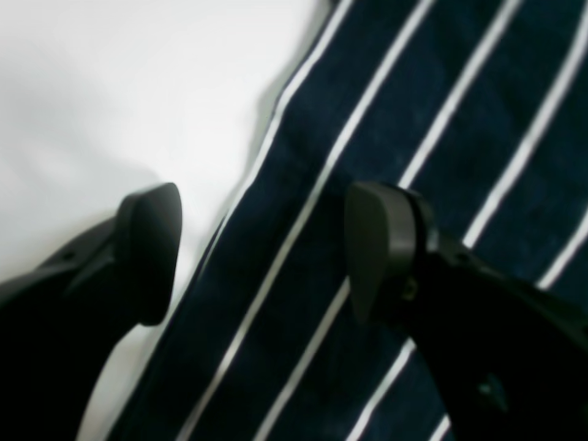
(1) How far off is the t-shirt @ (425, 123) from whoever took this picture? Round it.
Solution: It's about 13 cm away.
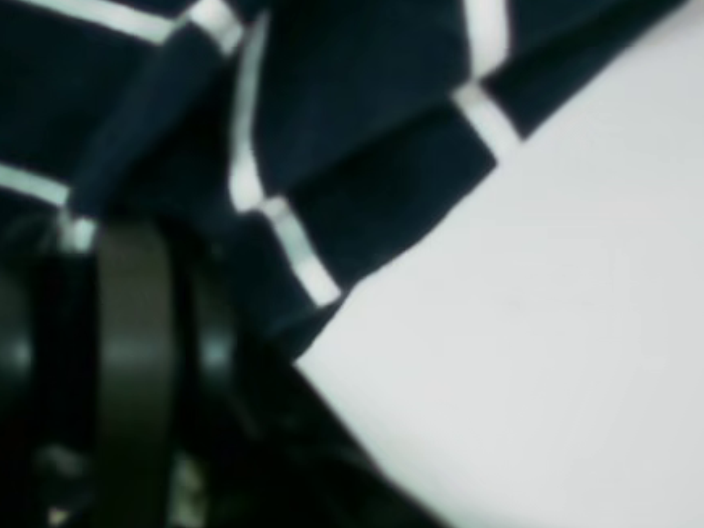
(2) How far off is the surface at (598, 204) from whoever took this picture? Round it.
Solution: It's about 13 cm away.
